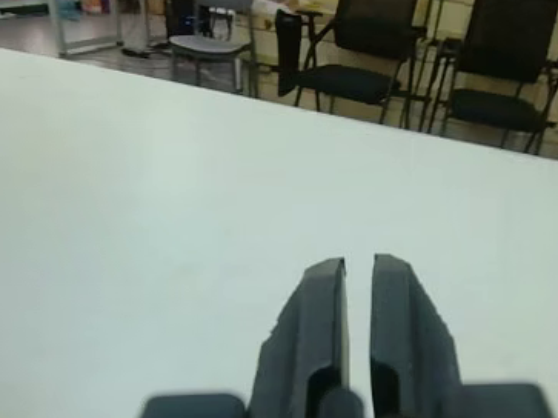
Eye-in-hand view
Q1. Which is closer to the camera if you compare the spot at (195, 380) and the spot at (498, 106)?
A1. The spot at (195, 380) sits closer.

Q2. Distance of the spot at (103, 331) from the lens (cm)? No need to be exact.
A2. That's 25 centimeters.

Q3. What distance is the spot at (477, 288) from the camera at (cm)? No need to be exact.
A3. Looks like 30 centimeters.

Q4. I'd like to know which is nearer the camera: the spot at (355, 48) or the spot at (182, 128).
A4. It looks like the spot at (182, 128) is nearer.

